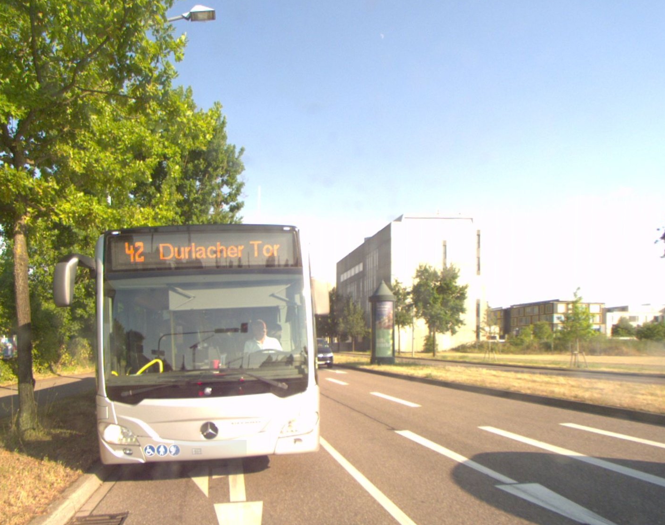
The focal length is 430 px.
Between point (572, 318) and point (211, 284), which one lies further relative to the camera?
point (572, 318)

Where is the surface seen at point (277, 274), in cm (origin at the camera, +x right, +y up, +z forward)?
(-64, -13, 481)

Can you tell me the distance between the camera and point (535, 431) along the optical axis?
8062 millimetres

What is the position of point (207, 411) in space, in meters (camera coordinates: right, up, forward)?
(-1.30, -1.52, 4.13)

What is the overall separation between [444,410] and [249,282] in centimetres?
753

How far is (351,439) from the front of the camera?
7.30 meters

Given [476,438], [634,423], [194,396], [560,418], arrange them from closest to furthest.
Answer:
[194,396] → [476,438] → [634,423] → [560,418]

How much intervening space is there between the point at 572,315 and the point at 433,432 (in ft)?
88.0

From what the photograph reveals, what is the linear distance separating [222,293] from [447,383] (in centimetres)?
1256

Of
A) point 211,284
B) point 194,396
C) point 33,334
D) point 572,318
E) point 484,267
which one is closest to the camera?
point 194,396

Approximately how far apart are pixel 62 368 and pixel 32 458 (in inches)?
665

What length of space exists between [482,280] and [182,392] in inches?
3379

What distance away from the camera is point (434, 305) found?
48157 millimetres

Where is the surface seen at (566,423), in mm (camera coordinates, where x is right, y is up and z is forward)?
(4513, -3183, 8907)

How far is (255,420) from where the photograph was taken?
13.9 feet

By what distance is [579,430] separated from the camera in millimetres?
8127

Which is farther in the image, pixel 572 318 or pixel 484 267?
pixel 484 267

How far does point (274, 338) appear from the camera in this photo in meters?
5.72

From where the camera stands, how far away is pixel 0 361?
1301 cm

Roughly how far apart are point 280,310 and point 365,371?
19285 millimetres

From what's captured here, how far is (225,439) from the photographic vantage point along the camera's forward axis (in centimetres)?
404

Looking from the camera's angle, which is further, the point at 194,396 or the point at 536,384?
the point at 536,384

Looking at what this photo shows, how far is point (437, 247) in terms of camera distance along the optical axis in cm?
8424
